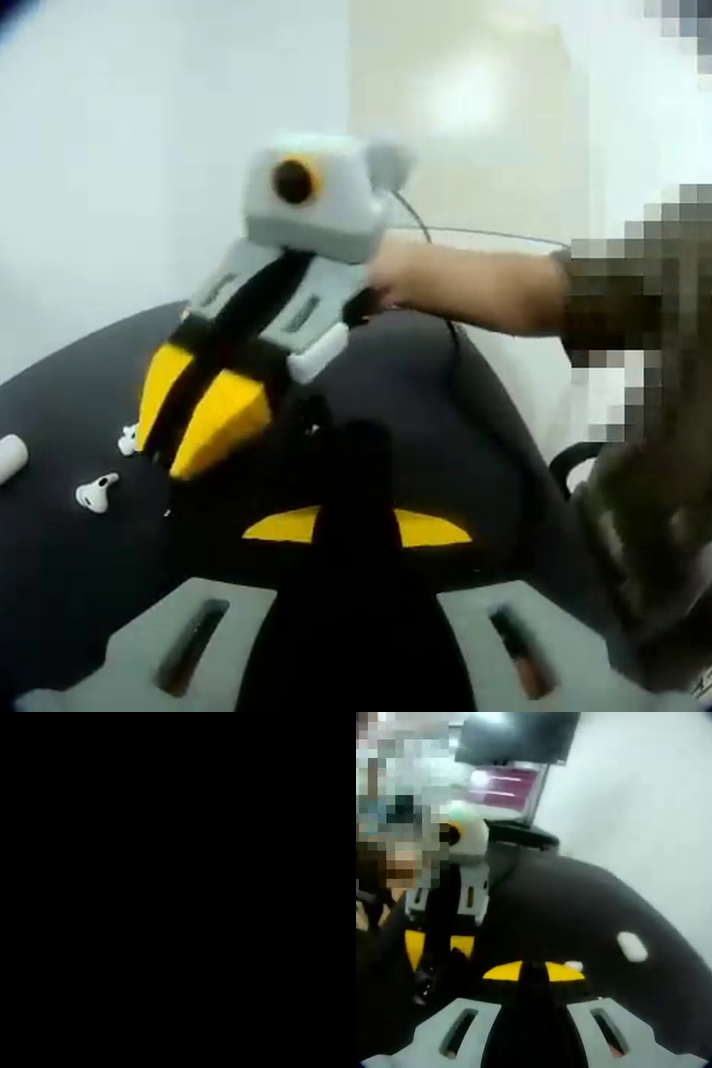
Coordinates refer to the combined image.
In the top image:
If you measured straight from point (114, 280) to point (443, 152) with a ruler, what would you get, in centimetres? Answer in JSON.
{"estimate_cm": 80.3}
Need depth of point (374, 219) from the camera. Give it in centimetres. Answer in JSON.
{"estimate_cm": 14.2}
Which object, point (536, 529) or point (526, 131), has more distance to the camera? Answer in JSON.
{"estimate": "point (526, 131)"}
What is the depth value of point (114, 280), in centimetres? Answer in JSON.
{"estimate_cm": 55.7}
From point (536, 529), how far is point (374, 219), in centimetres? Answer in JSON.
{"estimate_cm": 16.1}
